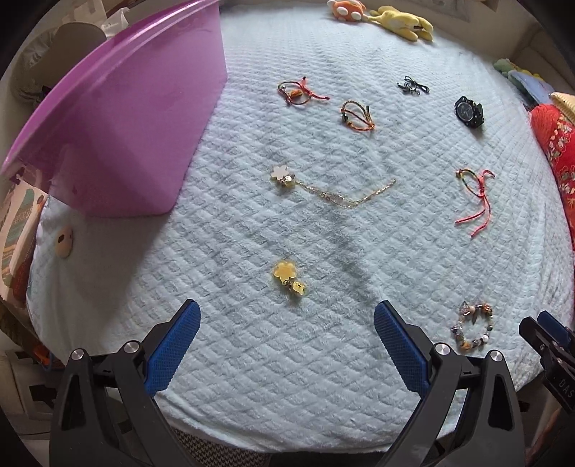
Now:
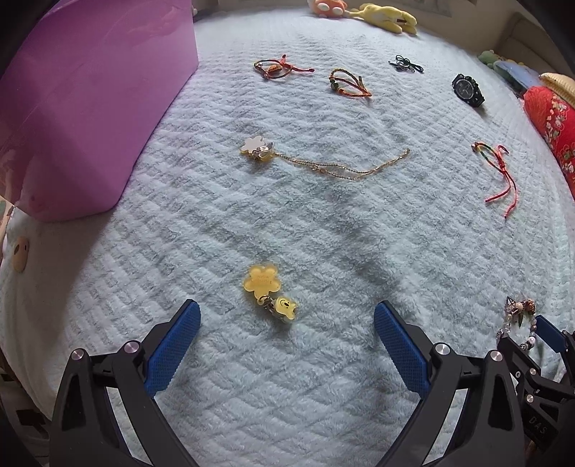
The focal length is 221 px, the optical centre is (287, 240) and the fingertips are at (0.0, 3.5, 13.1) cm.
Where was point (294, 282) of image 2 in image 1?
[304, 272]
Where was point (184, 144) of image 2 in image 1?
[226, 165]
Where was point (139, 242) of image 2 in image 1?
[196, 240]
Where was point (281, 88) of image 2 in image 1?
[301, 116]
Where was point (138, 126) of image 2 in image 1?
[183, 141]
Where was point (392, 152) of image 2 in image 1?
[382, 182]
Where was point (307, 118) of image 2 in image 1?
[320, 149]
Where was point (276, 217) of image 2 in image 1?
[295, 230]
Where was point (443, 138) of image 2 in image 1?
[429, 166]
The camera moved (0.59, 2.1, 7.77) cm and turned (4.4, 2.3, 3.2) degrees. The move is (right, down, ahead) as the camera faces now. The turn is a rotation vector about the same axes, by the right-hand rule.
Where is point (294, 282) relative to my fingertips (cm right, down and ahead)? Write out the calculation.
Match in image 1: (304, 272)
Lens distortion: small
With the camera's turn undone = (304, 272) rotated by (-4.4, -2.3, -3.2) degrees = (298, 289)
Parallax in y = 289 - 282 = 7 px, too small to triangulate
Depth ≈ 12.2 cm
Right of the camera = (x - centre x) * depth / focal length = (294 - 287) * 12.2 / 221 = 0.4 cm
Down from the camera = (y - centre y) * depth / focal length = (282 - 240) * 12.2 / 221 = 2.3 cm
From the fingertips = (right, down, depth) - fingertips = (0.4, 2.3, 12.2) - (0.0, 3.5, 13.1) = (0.4, -1.2, -0.9) cm
Would the fingertips close on that exact spot? maybe
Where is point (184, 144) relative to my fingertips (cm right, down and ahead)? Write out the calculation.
Match in image 1: (226, 165)
Lens distortion: too large to triangulate
Depth ≈ 17.3 cm
Right of the camera ≈ -9.4 cm
Down from the camera ≈ -8.8 cm
From the fingertips = (right, down, depth) - fingertips = (-9.4, -8.8, 17.3) - (0.0, 3.5, 13.1) = (-9.4, -12.3, 4.2) cm
Would the fingertips close on that exact spot? no
